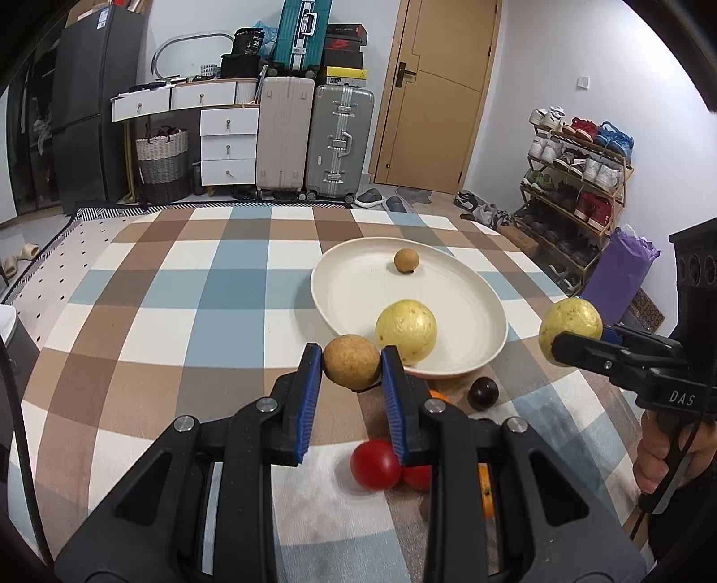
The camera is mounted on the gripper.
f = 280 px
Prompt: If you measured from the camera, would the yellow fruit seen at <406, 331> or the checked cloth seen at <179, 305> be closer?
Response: The closer one is the yellow fruit.

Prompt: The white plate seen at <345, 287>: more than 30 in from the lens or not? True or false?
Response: False.

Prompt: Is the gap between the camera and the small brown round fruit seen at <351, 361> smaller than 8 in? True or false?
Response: True.

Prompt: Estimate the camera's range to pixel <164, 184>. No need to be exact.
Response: 51 in, roughly.

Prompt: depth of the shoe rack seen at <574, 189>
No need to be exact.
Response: Maybe 45 in.

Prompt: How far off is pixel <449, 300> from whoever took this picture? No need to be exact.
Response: Around 11 in.

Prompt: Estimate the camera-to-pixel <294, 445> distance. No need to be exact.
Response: Estimated at 3 in.

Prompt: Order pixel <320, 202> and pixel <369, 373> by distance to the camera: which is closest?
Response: Pixel <369, 373> is the nearer one.

